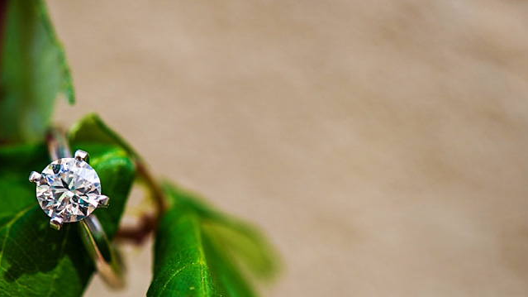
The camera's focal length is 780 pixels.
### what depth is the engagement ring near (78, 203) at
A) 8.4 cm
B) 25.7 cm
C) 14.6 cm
A) 8.4 cm

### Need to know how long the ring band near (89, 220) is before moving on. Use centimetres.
2.0 cm.

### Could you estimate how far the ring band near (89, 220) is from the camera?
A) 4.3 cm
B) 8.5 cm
B) 8.5 cm

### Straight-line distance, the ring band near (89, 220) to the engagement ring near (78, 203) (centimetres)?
0.3 cm.

